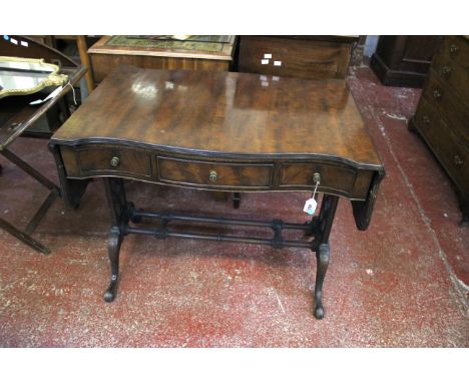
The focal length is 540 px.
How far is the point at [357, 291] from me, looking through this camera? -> 2.11 metres
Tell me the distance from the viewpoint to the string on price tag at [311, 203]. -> 1.68 metres
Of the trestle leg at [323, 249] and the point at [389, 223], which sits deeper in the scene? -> the point at [389, 223]
